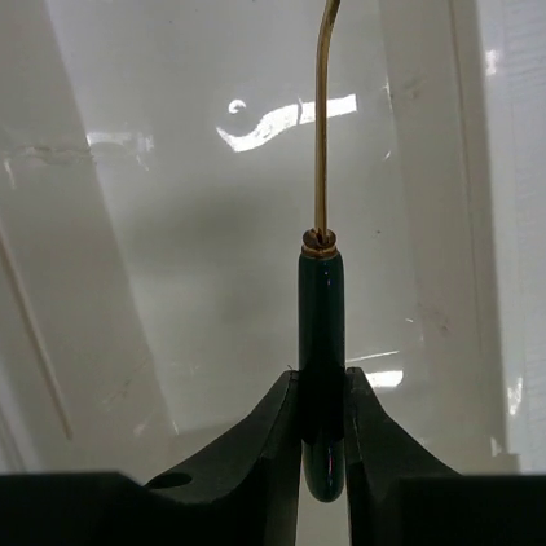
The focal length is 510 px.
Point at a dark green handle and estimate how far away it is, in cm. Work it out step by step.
Pixel: (321, 304)
Edges: (299, 376), (344, 377)
Apparent span = sqrt((344 - 299)**2 + (377 - 376)**2) = 45 px
Physical span ~ 1.1 cm
Distance = focal length * physical span / apparent span = 510 * 1.1 / 45 = 12.5 cm
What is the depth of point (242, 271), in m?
0.22
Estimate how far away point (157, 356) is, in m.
0.22
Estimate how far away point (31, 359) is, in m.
0.14
